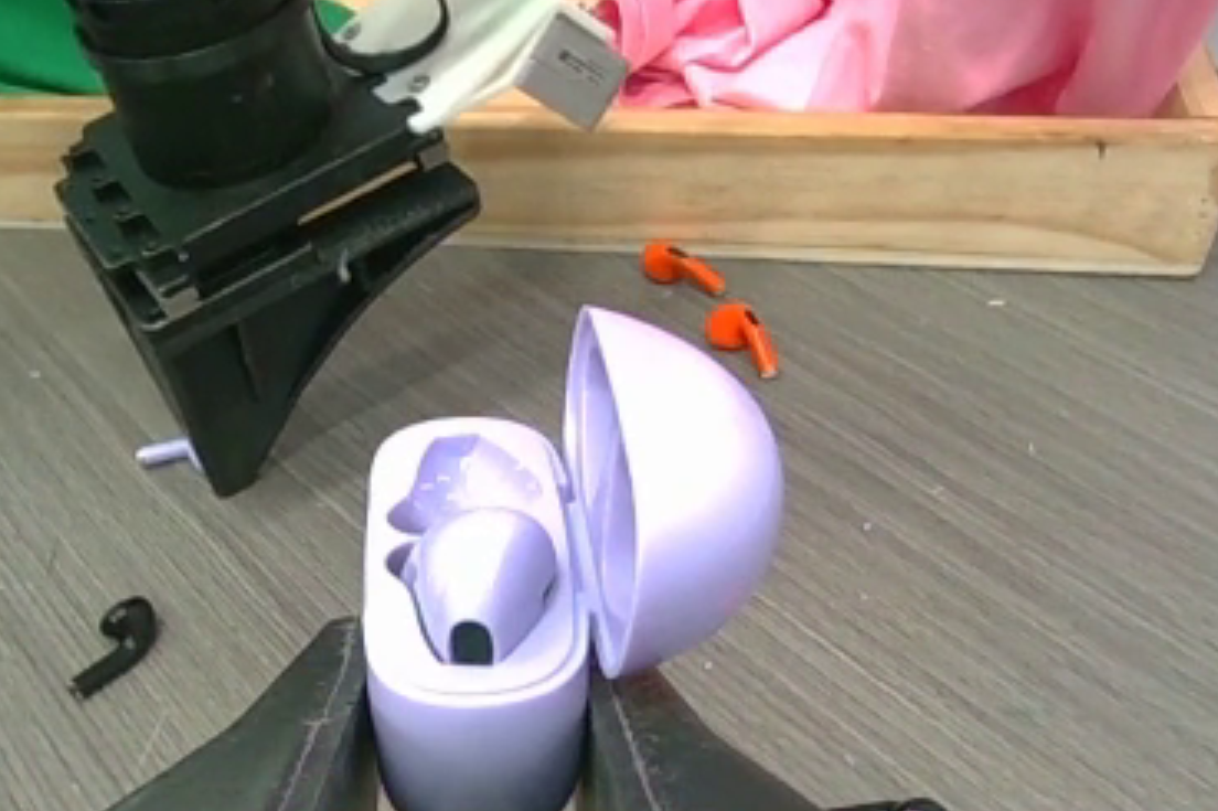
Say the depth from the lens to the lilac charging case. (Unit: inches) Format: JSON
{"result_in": 4}
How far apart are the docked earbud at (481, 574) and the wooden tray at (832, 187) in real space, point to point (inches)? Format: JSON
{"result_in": 15}
